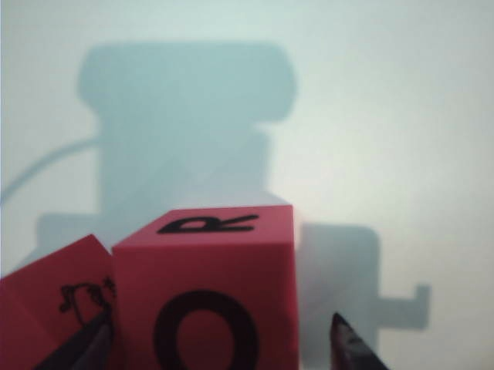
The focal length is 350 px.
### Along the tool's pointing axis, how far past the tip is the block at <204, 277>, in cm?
Roughly 0.5 cm ahead of the tips.

